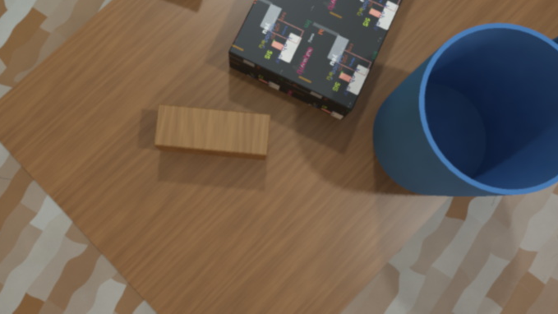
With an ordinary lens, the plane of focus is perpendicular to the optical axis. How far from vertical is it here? 83 deg.
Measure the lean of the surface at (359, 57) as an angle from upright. 90 deg.
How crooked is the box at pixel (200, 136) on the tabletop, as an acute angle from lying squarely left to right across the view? 5 deg.
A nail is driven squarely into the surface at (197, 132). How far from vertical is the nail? 0 deg.
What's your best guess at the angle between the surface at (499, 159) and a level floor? 88 deg.
